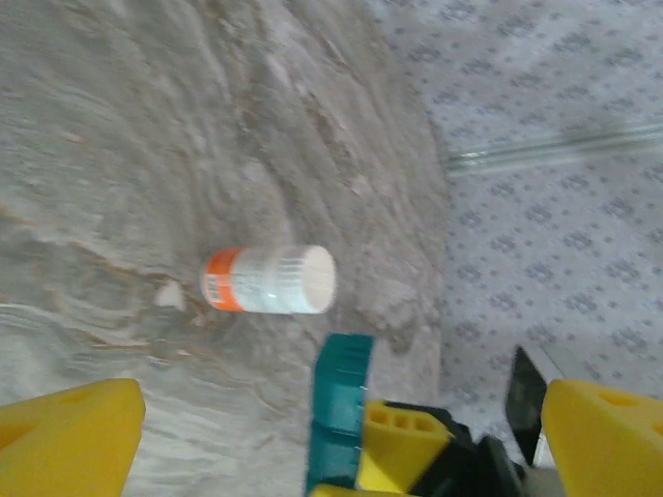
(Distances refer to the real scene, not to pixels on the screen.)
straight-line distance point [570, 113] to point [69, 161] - 77.8 centimetres
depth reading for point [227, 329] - 29.3 centimetres
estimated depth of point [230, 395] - 29.3 centimetres
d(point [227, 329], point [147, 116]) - 15.1 centimetres
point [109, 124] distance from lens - 22.3 centimetres
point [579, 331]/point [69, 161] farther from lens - point [579, 331]
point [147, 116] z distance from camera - 24.4 centimetres
